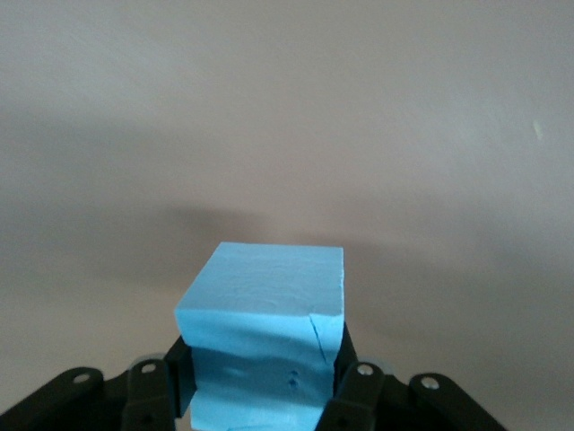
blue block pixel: 259,313
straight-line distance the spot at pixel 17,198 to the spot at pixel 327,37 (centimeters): 26.4
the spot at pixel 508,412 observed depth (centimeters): 29.9
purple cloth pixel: No purple cloth in this image.
